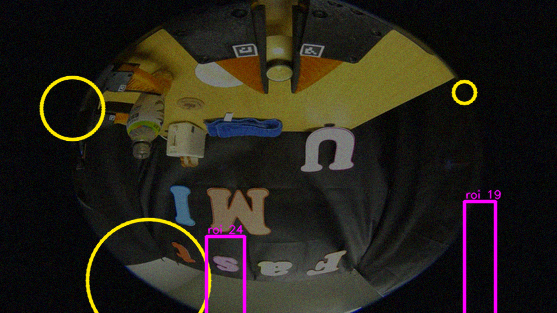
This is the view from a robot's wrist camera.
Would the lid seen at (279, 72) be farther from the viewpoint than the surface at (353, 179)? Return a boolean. False
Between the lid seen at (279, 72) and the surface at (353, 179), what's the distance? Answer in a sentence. The distance is about 86.2 centimetres.
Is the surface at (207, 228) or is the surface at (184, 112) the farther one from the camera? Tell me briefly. the surface at (207, 228)
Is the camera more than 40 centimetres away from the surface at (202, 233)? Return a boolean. True
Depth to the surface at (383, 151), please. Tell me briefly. Around 66.8 centimetres.
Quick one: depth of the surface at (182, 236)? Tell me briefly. Roughly 66.1 centimetres from the viewpoint.
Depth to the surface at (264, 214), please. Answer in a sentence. That's 72.1 centimetres.
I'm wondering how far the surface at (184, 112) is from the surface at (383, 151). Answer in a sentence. They're about 103.6 centimetres apart.
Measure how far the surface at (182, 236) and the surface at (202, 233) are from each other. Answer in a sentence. That's roughly 22.0 centimetres.
